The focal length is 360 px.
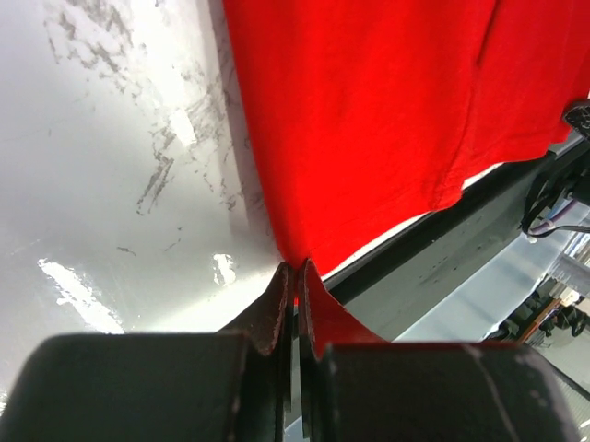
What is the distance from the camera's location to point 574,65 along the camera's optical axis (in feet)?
0.70

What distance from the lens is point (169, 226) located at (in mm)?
112

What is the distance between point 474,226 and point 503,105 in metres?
0.13

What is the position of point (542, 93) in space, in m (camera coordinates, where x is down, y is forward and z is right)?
(-0.076, 0.211, 0.143)

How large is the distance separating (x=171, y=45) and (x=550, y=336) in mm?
4928

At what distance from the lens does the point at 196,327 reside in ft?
0.49

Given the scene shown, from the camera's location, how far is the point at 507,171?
0.974 feet

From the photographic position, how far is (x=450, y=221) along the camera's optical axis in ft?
0.88

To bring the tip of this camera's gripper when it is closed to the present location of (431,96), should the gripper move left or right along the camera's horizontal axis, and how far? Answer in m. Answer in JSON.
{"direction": "right", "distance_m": 0.056}

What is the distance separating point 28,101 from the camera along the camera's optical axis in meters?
0.07

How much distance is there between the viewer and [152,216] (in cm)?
10.6

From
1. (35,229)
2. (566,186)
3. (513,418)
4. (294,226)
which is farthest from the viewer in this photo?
(566,186)

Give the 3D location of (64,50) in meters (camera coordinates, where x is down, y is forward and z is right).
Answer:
(-0.034, 0.071, -0.047)

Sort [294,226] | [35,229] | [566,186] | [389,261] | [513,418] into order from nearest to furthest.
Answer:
1. [513,418]
2. [35,229]
3. [294,226]
4. [389,261]
5. [566,186]

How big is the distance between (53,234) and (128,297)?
0.116 feet

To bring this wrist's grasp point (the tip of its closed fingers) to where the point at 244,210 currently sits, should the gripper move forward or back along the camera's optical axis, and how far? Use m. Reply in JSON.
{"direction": "back", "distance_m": 0.022}

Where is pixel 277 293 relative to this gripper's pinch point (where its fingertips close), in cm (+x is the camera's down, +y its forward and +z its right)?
(0.2, -4.6, -0.5)

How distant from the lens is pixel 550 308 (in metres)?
3.46

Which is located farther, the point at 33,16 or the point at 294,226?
the point at 294,226

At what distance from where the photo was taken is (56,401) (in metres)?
0.03

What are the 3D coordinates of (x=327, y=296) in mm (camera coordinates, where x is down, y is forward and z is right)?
(21, 101, 8)

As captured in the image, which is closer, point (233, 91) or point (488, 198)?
point (233, 91)

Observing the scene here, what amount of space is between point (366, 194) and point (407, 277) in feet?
0.41

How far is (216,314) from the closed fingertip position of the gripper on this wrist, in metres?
0.04

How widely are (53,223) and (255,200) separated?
0.06m
